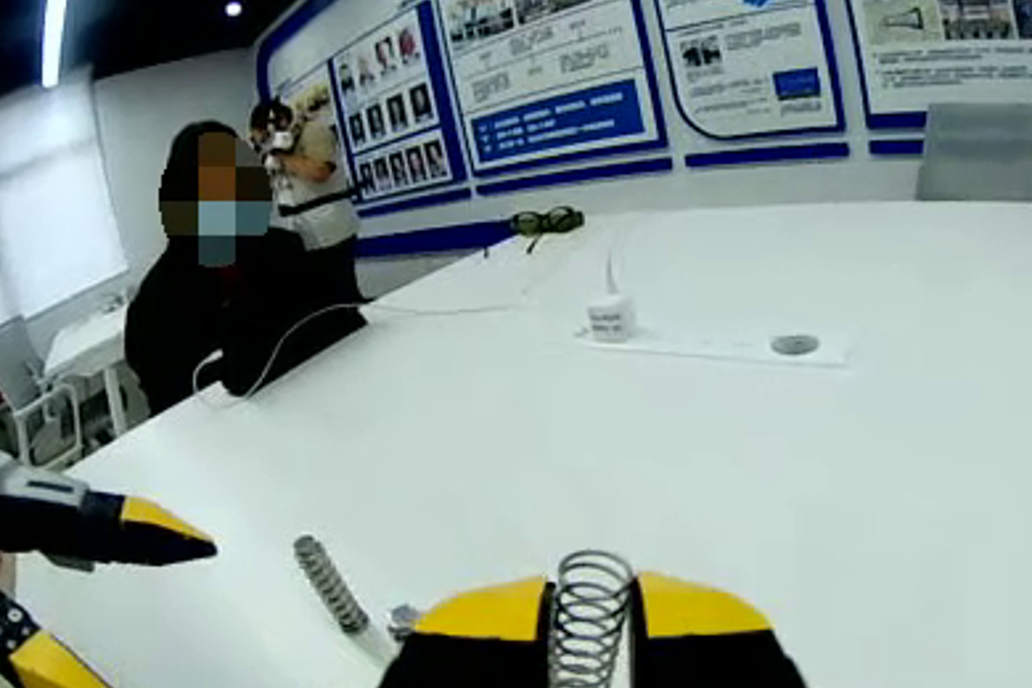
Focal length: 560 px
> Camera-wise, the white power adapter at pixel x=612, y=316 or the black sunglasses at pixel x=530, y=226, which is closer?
the white power adapter
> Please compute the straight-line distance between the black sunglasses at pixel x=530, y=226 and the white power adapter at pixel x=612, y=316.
65.9 centimetres
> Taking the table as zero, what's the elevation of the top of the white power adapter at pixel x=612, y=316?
3.8 centimetres
